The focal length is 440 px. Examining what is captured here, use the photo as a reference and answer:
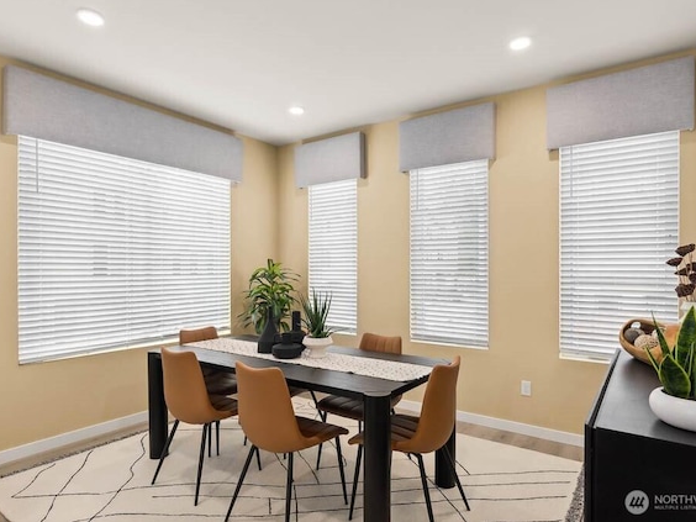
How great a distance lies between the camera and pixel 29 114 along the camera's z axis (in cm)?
307

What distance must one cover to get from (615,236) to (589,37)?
1.34 meters

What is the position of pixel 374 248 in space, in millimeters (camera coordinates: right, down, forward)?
(264, -122, 4388)

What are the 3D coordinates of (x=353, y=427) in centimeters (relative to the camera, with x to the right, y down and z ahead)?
(5, 139, 369)

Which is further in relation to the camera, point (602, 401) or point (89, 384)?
point (89, 384)

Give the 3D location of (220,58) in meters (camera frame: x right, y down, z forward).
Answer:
(-0.88, -1.39, 3.05)

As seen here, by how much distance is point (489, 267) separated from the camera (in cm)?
370

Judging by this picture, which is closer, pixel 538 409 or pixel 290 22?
pixel 290 22

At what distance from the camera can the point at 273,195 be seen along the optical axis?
5154mm

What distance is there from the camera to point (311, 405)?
432cm

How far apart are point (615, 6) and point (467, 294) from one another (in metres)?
2.25

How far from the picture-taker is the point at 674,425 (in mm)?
1100

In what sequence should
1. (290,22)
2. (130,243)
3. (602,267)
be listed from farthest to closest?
(130,243) > (602,267) > (290,22)

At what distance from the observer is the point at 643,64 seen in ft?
9.93

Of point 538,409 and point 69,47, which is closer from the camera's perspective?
point 69,47

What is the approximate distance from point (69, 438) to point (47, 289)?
1.13m

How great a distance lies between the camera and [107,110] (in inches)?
139

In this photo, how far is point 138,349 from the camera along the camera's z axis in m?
3.83

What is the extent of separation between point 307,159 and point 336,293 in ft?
4.85

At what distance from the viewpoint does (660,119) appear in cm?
290

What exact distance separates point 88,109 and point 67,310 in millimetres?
1539

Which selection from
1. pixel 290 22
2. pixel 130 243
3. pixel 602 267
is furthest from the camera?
pixel 130 243

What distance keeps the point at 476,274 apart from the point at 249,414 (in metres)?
2.33
